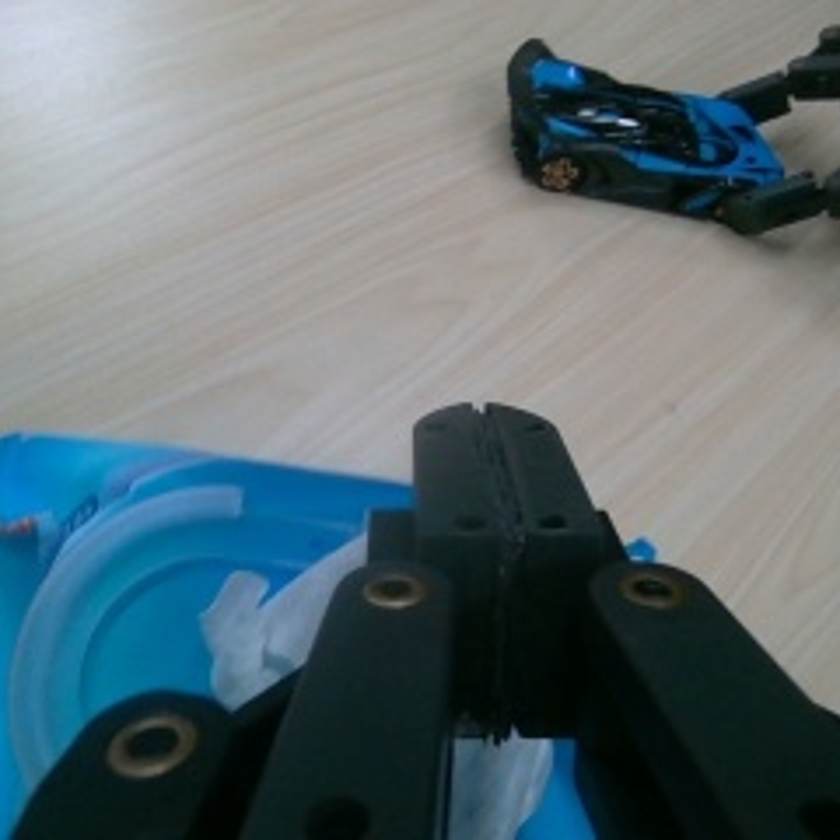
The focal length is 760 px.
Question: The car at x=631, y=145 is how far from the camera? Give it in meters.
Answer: Approximately 0.350 m.

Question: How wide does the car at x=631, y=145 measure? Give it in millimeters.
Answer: Approximately 60 mm.

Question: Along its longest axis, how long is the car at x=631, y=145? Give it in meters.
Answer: Approximately 0.126 m.

